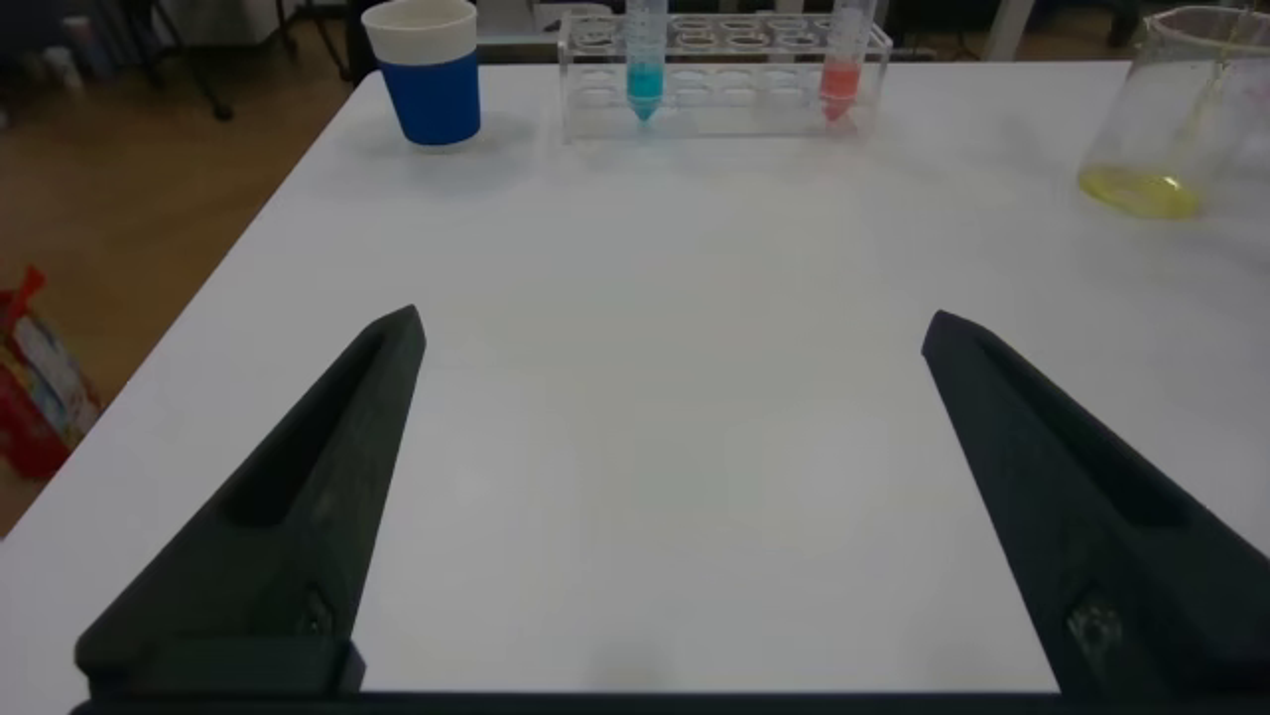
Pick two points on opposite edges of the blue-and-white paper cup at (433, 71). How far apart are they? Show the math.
Real span ≈ 6.4 cm
Opposite edges: (384, 74), (477, 70)
Span in the image = √((477 − 384)² + (74 − 70)²) = 93 px
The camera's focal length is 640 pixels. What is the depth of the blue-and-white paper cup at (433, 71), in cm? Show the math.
Depth = focal length × real span ÷ span in the image = 640 × 6.4 ÷ 93 = 44.0 cm
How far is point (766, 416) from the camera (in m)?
0.29
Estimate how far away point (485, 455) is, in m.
0.28
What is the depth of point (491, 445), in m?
0.28
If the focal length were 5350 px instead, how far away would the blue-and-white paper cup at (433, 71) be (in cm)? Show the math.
Depth = focal length × real span ÷ span in the image = 5350 × 6.4 ÷ 93 = 368.2 cm
